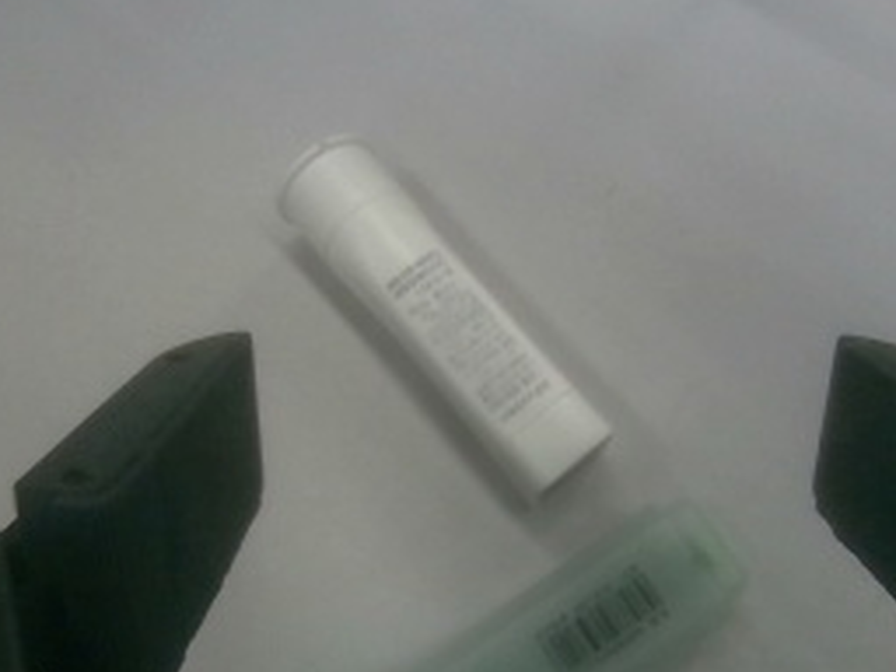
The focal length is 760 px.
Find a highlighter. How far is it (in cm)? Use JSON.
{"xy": [568, 628], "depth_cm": 13.5}
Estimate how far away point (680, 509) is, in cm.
14.4
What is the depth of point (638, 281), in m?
0.179
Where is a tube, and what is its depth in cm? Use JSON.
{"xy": [446, 313], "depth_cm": 15.4}
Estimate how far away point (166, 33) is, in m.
0.217
